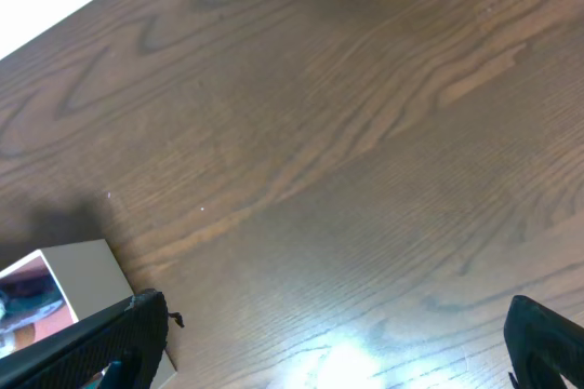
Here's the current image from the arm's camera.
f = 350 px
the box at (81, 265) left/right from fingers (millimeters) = left 278
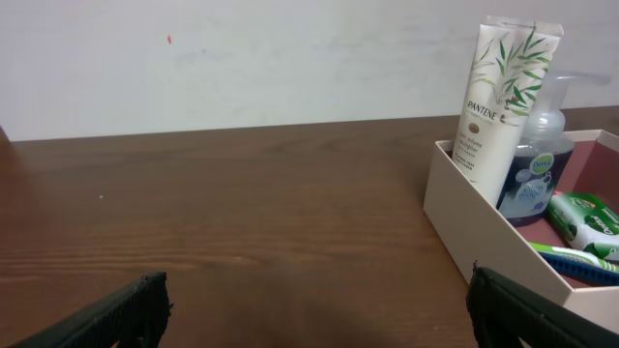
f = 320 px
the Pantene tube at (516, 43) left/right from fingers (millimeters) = right 153
